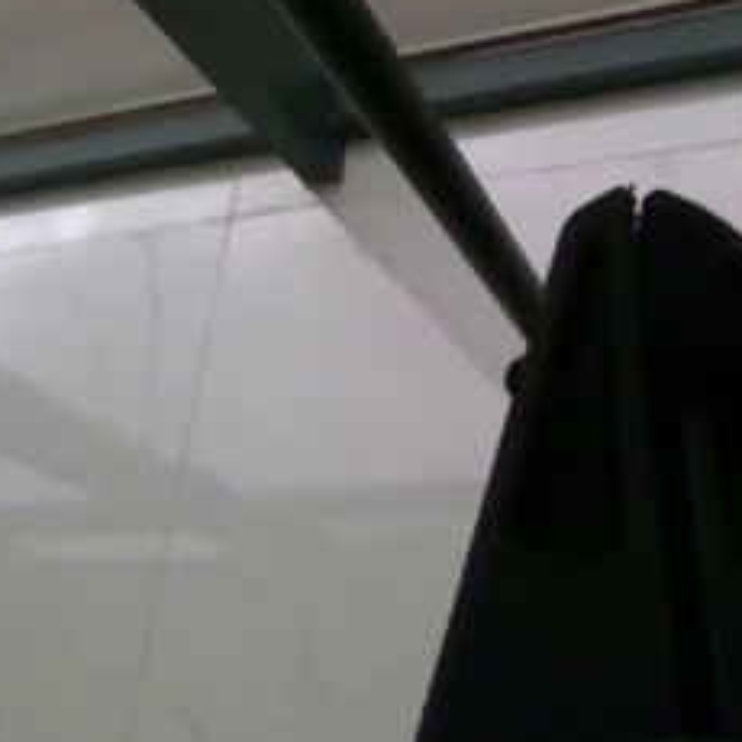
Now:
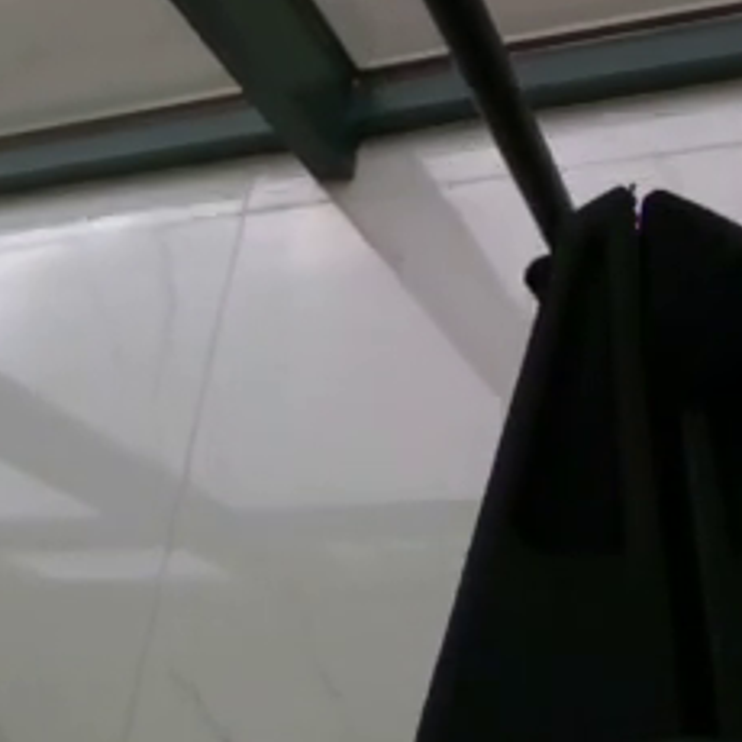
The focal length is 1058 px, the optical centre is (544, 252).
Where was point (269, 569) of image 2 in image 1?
[263, 589]
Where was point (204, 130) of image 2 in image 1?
[188, 131]
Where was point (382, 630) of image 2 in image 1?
[378, 653]
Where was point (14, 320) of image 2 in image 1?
[0, 330]
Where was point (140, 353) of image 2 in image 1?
[128, 364]
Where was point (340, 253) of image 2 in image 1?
[330, 256]
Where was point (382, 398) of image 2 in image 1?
[376, 411]
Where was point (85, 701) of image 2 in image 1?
[79, 725]
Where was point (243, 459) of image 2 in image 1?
[235, 475]
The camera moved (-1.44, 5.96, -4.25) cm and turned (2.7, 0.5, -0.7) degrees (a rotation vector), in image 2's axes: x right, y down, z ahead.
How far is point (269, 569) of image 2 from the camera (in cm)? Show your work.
Same point in image 1: (263, 589)
Lens distortion: small
With the camera's turn undone = (263, 589) rotated by (-2.7, -0.5, 0.7) degrees = (244, 642)
Parallax in y = 642 - 569 = 73 px
Pixels from centre = 642 - 252 = 390 px
Depth = (focal length * move down - pixels from centre * move ahead) / parallax = (1058 * 5.96 - 390 * (-4.25)) / 73 = (6305.68 - (-1657.5)) / 73 = 7963.18 / 73 = 109.1 cm
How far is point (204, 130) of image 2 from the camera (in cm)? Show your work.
Same point in image 1: (188, 131)
Lens distortion: small
With the camera's turn undone = (188, 131) rotated by (-2.7, -0.5, 0.7) degrees = (180, 177)
Parallax in y = 177 - 130 = 47 px
Pixels from centre = 177 - 252 = -75 px
Depth = (focal length * move down - pixels from centre * move ahead) / parallax = (1058 * 5.96 - (-75) * (-4.25)) / 47 = (6305.68 - 318.75) / 47 = 5986.93 / 47 = 127.4 cm
